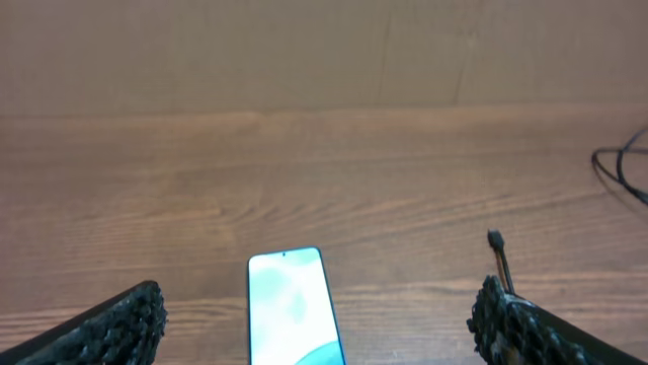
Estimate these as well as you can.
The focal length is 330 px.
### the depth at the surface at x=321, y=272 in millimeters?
320

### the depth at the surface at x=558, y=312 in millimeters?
300

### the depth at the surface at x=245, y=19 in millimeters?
507

